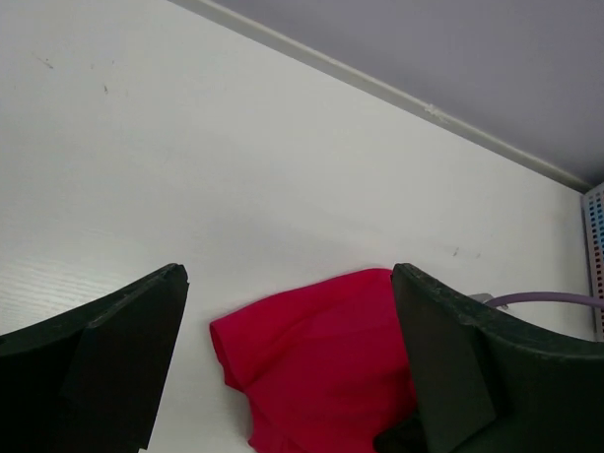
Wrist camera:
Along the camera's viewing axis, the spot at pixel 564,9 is 16.2 in out.
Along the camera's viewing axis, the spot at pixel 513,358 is 2.6 in out.
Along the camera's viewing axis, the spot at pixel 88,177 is 14.0 in out.
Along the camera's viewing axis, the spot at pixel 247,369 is 14.0 in out.
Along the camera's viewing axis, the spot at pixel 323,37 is 19.7 in out.
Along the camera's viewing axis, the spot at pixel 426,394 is 4.5 in out.
